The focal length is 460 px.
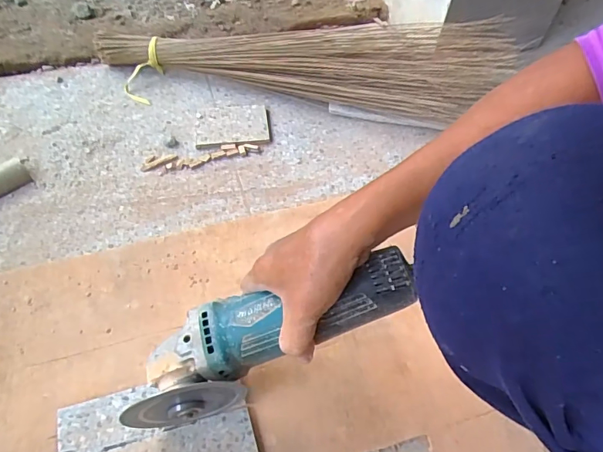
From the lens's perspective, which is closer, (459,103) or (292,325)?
(292,325)

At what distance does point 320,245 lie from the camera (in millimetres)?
352

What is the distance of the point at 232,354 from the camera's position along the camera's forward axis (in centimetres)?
38.6

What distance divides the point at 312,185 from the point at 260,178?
73 mm

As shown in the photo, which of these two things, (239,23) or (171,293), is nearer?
(171,293)

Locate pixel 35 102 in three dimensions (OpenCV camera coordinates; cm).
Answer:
(-41.5, -19.2, 71.7)

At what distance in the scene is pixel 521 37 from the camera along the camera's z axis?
0.803 m

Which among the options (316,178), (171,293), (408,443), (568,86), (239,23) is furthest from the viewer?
(239,23)

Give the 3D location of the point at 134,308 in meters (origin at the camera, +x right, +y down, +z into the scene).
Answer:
(-0.187, 0.092, 0.515)

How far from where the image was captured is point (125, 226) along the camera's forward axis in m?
0.592

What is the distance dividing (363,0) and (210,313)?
733 mm

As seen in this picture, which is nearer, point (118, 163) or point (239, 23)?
point (118, 163)

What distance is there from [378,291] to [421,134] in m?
0.391

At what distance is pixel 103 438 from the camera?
1.399 ft

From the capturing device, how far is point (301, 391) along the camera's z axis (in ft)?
1.533

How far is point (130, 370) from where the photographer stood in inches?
18.65

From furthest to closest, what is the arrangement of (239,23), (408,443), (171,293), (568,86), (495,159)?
(239,23), (171,293), (408,443), (568,86), (495,159)

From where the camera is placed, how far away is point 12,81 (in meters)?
0.741

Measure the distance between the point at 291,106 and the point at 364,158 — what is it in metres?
0.152

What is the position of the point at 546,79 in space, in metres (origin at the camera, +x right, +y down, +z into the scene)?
(0.181, -0.108, 0.340)

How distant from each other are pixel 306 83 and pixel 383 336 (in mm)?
392

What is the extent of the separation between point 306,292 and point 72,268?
12.95 inches

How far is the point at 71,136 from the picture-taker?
26.64 inches
